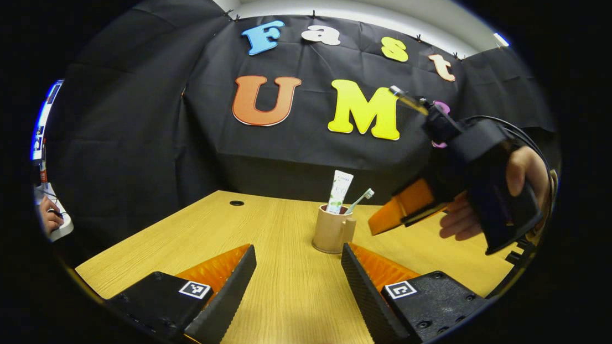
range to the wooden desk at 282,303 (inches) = 7.0
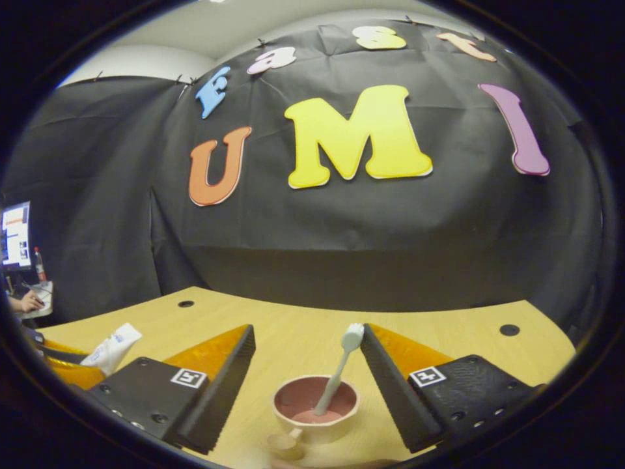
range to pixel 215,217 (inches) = 25.1
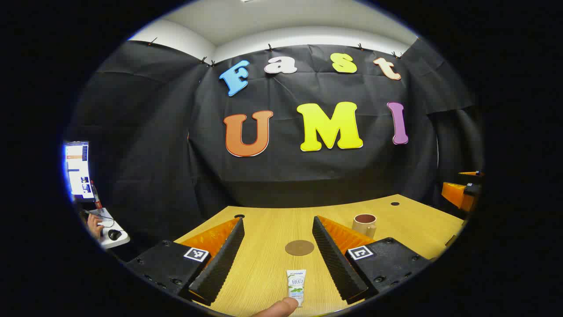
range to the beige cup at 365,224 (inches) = 12.0
